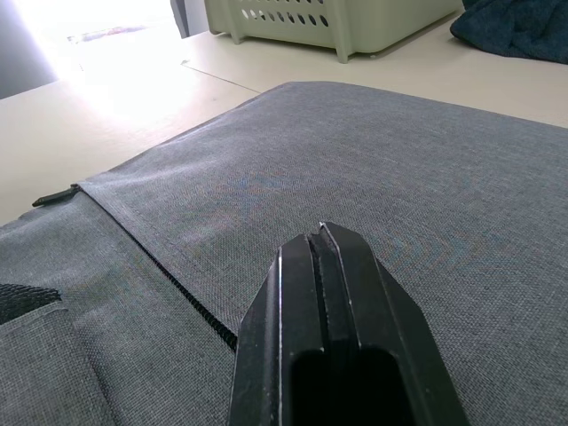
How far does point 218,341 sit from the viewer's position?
0.099 meters

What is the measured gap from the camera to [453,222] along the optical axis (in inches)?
4.76

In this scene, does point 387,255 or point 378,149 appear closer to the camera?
point 387,255

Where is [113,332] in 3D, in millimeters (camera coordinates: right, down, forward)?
(-53, 37, 108)

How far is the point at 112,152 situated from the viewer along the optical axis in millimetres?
307

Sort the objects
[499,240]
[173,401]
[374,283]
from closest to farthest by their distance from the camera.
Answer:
[374,283], [173,401], [499,240]

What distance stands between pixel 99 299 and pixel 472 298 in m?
0.121

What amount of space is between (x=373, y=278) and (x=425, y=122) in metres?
0.148

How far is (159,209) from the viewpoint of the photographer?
6.57 inches

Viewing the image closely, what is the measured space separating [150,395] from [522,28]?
16.62 inches

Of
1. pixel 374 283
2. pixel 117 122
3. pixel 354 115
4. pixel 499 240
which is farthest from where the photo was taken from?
pixel 117 122

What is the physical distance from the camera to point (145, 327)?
107 mm

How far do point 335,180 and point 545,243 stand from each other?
0.077 m

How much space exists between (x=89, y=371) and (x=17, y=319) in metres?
0.038

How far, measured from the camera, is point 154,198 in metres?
0.178

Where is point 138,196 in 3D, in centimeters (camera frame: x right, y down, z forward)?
(-7.6, -0.8, 18.3)

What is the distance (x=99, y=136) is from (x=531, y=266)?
35.9 cm

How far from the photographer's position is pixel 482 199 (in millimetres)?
128

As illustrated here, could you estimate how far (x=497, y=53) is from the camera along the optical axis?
32.9 cm

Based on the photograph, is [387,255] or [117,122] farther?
[117,122]

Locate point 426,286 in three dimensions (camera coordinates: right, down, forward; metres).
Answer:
(0.041, 0.022, 0.102)

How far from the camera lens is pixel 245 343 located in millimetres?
62

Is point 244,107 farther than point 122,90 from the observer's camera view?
No
